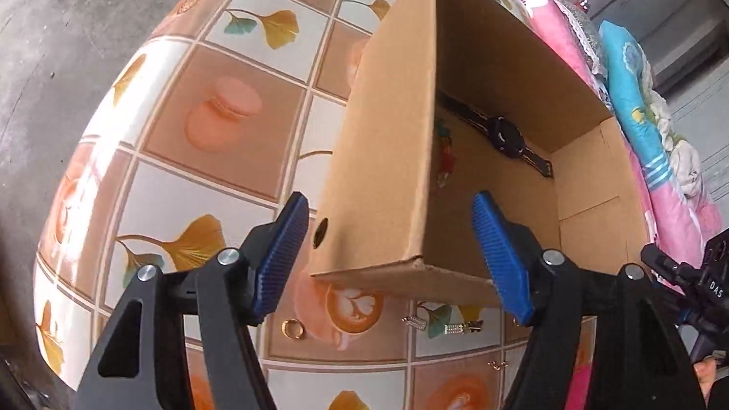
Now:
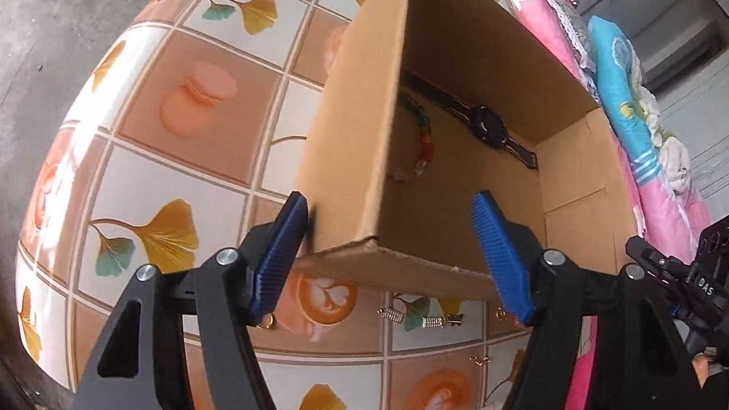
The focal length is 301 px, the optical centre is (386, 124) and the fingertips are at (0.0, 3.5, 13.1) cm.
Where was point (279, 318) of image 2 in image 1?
[308, 328]
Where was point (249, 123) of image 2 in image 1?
[276, 138]
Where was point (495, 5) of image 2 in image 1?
[507, 13]
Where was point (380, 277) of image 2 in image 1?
[404, 286]
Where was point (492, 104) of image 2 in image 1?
[507, 112]
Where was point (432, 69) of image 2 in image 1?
[447, 79]
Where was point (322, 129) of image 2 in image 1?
[351, 144]
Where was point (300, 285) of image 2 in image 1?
[329, 296]
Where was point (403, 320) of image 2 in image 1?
[426, 328]
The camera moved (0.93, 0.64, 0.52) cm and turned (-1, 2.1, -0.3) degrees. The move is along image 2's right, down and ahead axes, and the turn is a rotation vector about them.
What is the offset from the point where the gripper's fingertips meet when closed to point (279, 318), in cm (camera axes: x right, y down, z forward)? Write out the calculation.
In image 1: (308, 328)
Lens distortion: too large to triangulate
Estimated depth ≈ 13.7 cm
Right of the camera ≈ -6.1 cm
Down from the camera ≈ 11.0 cm
From the fingertips = (right, down, depth) - fingertips = (-6.1, 11.0, 13.7) - (0.0, 3.5, 13.1) = (-6.1, 7.5, 0.6) cm
Between the fingers? no
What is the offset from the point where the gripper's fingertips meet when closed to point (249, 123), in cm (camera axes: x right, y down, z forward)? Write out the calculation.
In image 1: (276, 138)
Lens distortion: too large to triangulate
Estimated depth ≈ 18.5 cm
Right of the camera ≈ -9.1 cm
Down from the camera ≈ -0.1 cm
From the fingertips = (right, down, depth) - fingertips = (-9.1, -0.1, 18.5) - (0.0, 3.5, 13.1) = (-9.1, -3.6, 5.4) cm
Between the fingers? no
